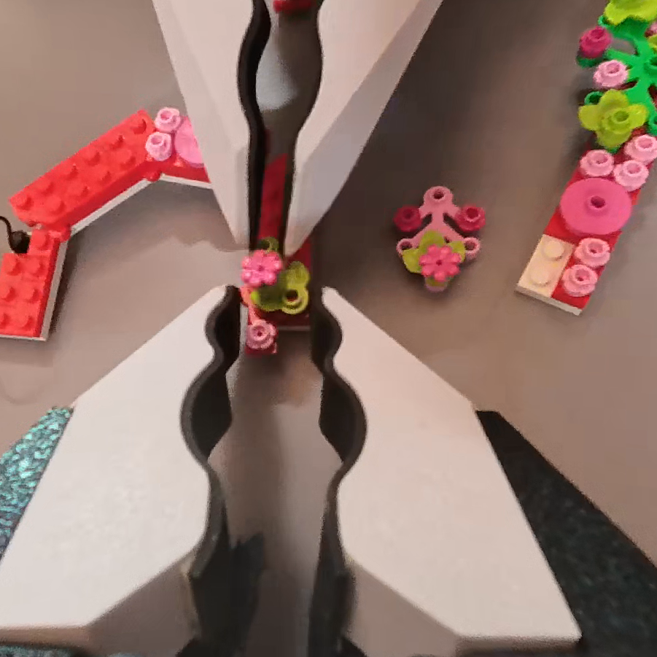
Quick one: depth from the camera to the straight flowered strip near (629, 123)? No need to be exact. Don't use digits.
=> fifteen centimetres
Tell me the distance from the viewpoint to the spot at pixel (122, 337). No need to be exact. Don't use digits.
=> sixteen centimetres
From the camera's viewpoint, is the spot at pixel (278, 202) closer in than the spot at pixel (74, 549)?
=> no
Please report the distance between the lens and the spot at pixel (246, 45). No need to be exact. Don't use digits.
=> twelve centimetres
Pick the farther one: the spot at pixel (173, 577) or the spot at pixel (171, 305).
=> the spot at pixel (171, 305)
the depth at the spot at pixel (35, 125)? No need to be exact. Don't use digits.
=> twenty centimetres
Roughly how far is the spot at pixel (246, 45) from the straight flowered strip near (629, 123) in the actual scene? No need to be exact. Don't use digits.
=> nine centimetres
